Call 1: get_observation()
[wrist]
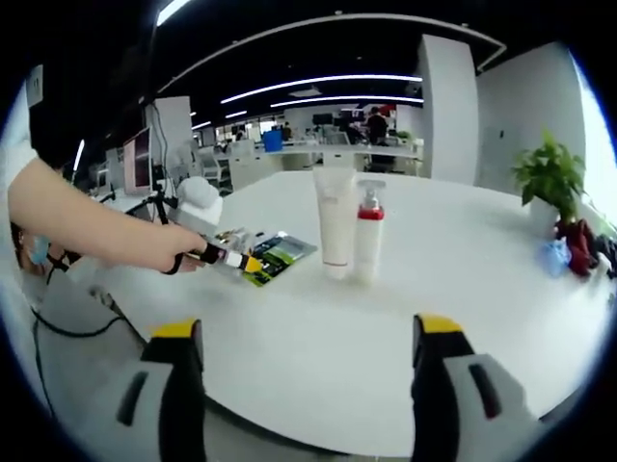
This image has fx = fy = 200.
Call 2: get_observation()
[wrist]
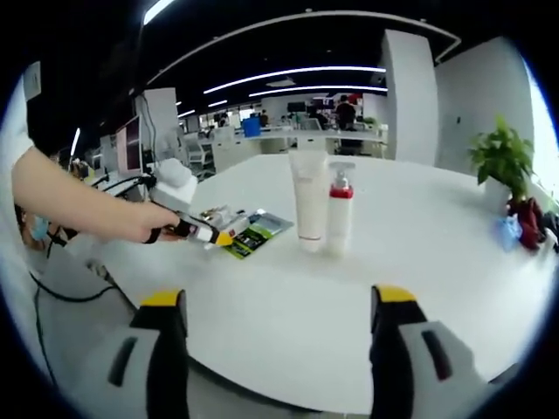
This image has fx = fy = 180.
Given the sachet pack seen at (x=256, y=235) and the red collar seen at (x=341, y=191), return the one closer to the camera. the red collar
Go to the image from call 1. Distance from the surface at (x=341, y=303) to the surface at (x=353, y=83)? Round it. 607 cm
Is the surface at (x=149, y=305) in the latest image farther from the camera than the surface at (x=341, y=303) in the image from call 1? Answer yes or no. no
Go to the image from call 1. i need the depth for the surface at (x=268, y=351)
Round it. 22 cm
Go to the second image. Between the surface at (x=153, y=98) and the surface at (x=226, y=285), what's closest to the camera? the surface at (x=226, y=285)
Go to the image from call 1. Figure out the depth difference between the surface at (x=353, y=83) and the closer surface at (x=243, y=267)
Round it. 417 cm
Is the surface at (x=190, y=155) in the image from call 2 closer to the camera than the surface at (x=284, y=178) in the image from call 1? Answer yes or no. no
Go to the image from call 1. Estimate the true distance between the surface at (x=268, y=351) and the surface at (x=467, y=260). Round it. 41 cm
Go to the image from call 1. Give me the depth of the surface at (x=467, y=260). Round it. 33 cm
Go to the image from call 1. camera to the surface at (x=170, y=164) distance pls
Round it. 355 cm
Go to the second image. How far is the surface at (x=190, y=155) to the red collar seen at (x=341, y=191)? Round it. 371 cm
